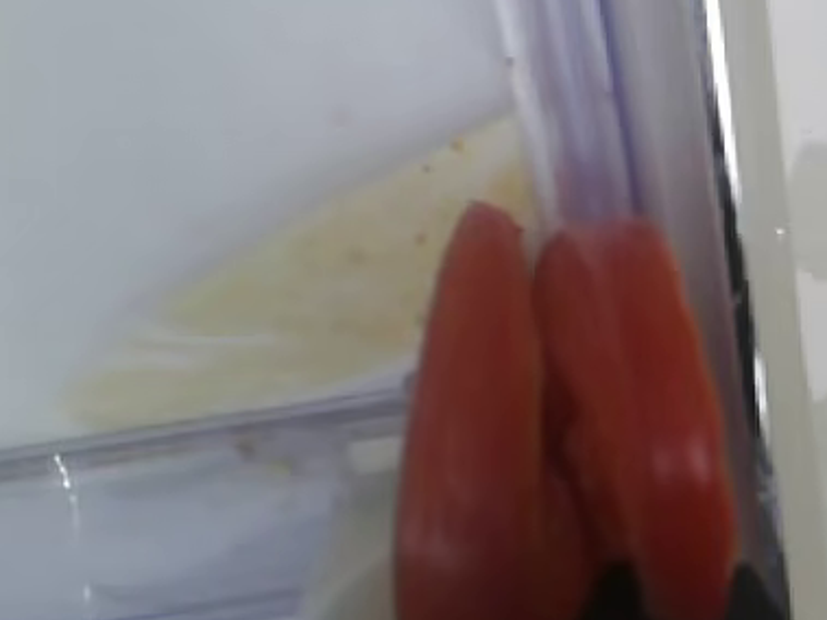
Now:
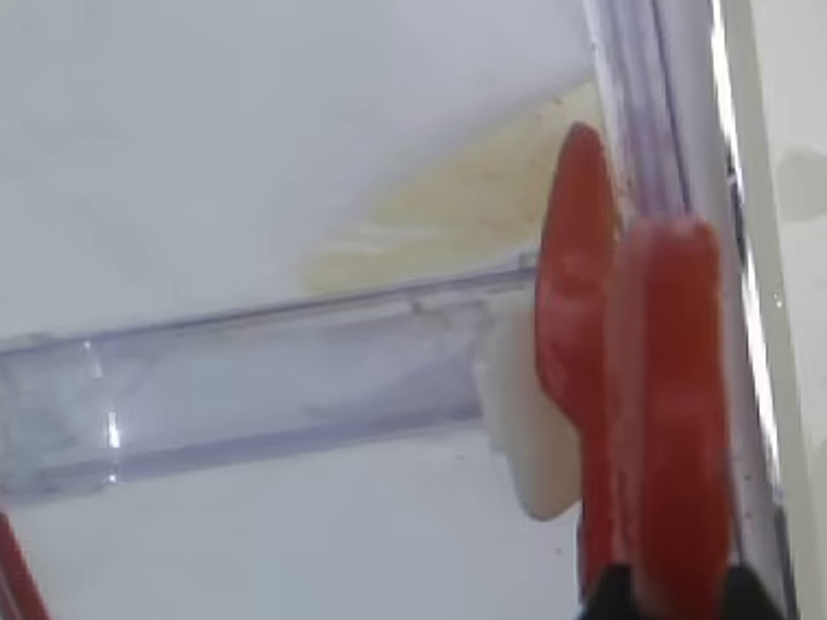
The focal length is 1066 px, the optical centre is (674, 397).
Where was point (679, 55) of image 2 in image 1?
[649, 73]
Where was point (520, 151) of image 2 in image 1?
[399, 221]
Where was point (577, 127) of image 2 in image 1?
[476, 208]
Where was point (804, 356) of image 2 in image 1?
out of view
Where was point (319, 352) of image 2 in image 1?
[108, 513]
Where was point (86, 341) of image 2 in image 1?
out of view
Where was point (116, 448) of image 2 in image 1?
out of view
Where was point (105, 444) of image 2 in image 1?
out of view
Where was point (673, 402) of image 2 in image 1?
moved
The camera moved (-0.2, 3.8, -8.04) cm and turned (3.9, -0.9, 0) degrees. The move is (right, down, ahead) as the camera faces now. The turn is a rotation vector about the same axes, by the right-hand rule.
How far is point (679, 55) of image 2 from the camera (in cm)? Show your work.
Same point in image 1: (649, 73)
Lens distortion: small
With the camera's turn undone = (649, 73) rotated by (-3.9, 0.9, 0) degrees = (666, 151)
Parallax in y = 151 - 55 = 96 px
Pixels from centre = 151 - 397 = -246 px
Depth = (focal length * move down - pixels from centre * move ahead) / parallax = (1066 * 3.8 - (-246) * (-8.04)) / 96 = (4050.8 - 1977.84) / 96 = 2072.96 / 96 = 21.6 cm
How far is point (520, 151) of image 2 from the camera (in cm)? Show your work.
Same point in image 1: (399, 221)
Lens distortion: small
With the camera's turn undone = (399, 221) rotated by (-3.9, 0.9, 0) degrees = (419, 295)
Parallax in y = 295 - 151 = 144 px
Pixels from centre = 295 - 397 = -102 px
Depth = (focal length * move down - pixels from centre * move ahead) / parallax = (1066 * 3.8 - (-102) * (-8.04)) / 144 = (4050.8 - 820.08) / 144 = 3230.72 / 144 = 22.4 cm
